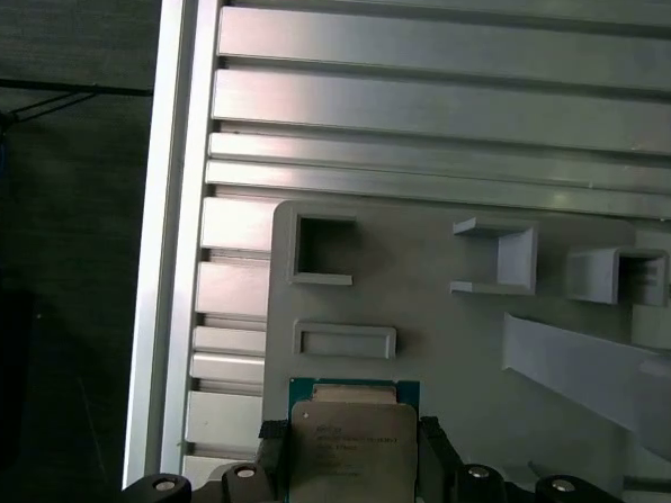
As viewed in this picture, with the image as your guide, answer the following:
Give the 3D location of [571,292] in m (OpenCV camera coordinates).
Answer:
(0.139, 0.024, 0.264)

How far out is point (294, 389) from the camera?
0.549 ft

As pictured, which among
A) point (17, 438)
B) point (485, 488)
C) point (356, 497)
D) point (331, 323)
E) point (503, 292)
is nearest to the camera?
point (485, 488)

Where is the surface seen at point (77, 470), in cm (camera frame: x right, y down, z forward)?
(-65.2, 55.4, 108.8)

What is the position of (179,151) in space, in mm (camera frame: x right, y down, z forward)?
(-98, -63, 279)

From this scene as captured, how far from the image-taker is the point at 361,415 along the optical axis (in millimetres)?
151

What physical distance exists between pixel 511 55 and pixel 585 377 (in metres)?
0.197

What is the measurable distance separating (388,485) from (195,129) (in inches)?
8.89

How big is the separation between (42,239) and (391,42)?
1.149 m

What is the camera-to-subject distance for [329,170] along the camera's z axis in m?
0.276

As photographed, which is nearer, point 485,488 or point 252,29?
point 485,488

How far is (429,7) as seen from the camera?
0.280 m

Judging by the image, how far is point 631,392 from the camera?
0.150m

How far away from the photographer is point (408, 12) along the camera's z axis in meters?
0.282

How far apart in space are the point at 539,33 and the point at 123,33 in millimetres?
1184

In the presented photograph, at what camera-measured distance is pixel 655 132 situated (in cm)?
27.9

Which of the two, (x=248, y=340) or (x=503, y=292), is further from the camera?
(x=248, y=340)

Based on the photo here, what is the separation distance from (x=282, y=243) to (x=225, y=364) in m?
0.082

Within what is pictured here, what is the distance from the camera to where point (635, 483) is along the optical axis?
0.272 metres

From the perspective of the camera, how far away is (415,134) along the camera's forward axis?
0.278 metres

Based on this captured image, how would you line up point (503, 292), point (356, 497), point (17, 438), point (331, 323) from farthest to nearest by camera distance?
point (17, 438), point (331, 323), point (503, 292), point (356, 497)

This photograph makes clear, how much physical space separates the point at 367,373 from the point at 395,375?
0.055 feet

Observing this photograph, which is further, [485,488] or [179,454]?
[179,454]
